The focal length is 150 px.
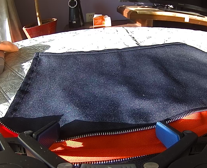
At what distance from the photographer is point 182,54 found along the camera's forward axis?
0.280 m

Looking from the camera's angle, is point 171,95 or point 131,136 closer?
point 131,136

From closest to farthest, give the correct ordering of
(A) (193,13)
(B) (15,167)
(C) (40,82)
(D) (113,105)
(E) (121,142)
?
(B) (15,167) < (E) (121,142) < (D) (113,105) < (C) (40,82) < (A) (193,13)

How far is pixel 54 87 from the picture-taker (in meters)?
0.215

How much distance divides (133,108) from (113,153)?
0.068 meters

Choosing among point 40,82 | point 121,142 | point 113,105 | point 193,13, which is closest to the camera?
point 121,142

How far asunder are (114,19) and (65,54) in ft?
3.545

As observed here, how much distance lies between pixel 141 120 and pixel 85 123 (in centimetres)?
6.2

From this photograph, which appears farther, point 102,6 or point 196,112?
point 102,6

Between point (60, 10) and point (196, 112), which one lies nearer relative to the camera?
point (196, 112)

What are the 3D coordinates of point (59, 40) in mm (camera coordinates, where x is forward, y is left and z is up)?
(411, 132, 129)

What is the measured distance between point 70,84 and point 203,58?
278 mm

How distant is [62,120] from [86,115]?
2.9 centimetres

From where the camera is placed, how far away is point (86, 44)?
368 millimetres

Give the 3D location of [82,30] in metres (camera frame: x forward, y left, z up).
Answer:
(0.467, 0.070, 0.179)

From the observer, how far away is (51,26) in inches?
35.02

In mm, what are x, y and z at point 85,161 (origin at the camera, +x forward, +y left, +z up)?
(112, 16, -65)

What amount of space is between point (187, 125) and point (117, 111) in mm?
82

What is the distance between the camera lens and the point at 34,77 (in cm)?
23.5

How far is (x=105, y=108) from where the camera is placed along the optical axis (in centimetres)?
17.4

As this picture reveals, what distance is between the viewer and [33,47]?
15.17 inches

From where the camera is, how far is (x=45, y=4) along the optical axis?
108.7 centimetres

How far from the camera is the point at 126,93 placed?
19.3 centimetres
